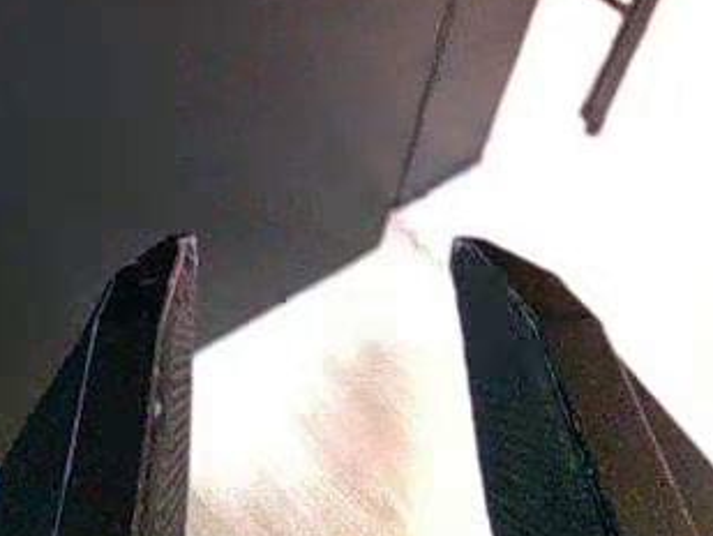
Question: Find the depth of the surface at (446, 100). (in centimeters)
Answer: 88.4 cm

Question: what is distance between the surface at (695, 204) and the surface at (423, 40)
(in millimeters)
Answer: 434 mm

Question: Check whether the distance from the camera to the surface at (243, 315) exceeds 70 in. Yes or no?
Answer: No

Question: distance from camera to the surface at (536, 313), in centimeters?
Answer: 9.3 cm

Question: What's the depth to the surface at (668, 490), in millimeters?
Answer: 77 mm

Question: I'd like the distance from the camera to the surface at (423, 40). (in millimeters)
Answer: 792 mm

